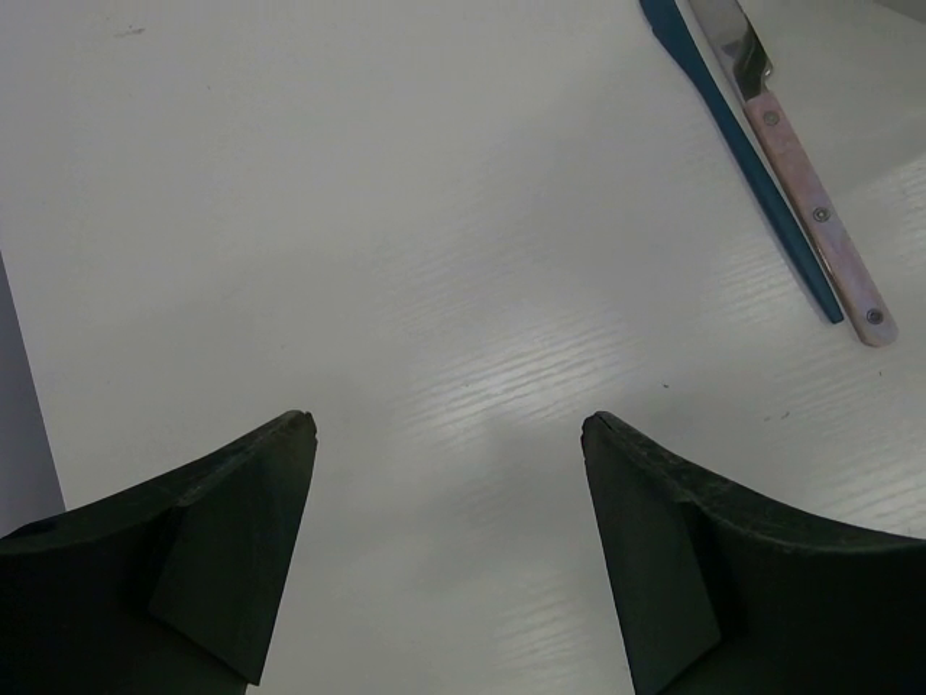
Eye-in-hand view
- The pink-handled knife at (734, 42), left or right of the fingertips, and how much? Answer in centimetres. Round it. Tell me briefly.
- Close to 12 centimeters right.
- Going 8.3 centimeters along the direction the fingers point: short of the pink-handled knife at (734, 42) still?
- yes
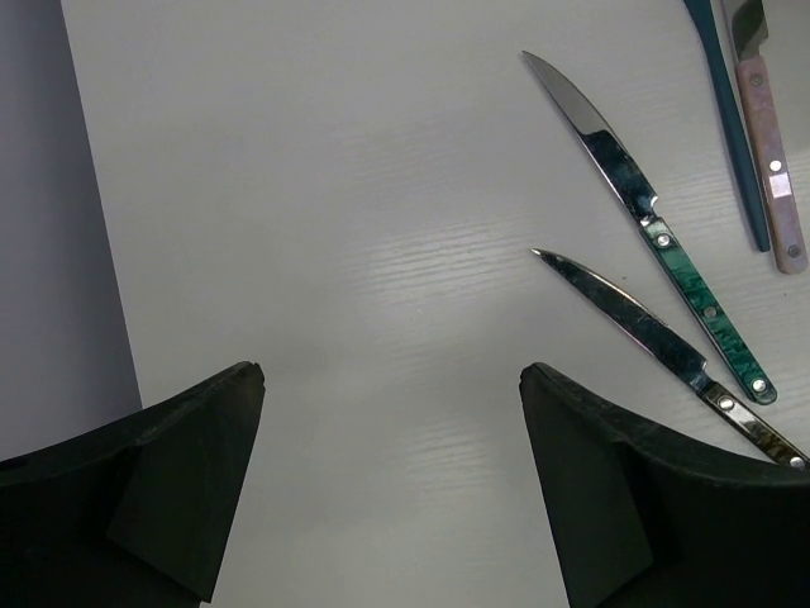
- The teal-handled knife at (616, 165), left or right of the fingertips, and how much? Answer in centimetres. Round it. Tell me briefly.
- Close to 12 centimeters right.
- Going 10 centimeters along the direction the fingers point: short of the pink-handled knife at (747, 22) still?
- yes
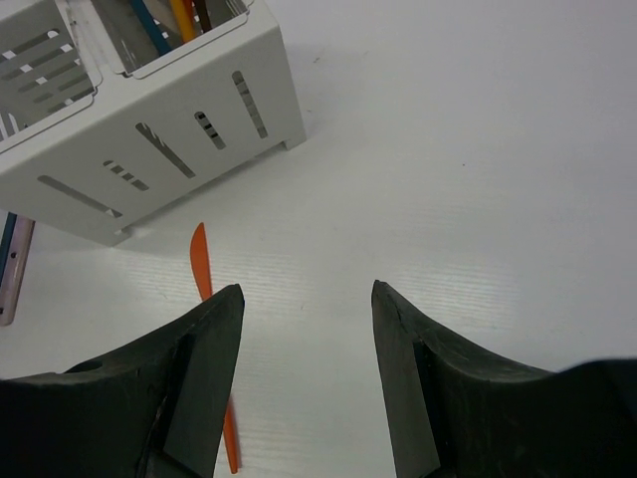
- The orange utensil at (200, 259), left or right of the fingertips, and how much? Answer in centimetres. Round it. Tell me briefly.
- Close to 9 centimeters left.
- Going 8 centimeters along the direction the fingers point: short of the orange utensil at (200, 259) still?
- yes
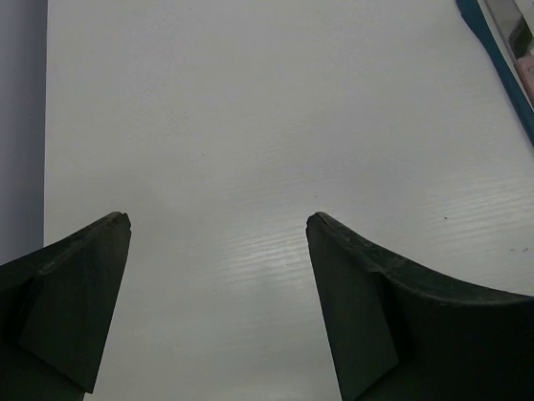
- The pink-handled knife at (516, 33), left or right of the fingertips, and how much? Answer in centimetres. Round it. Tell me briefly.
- Close to 22 centimeters right.
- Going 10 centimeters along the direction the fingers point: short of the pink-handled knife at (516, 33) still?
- yes
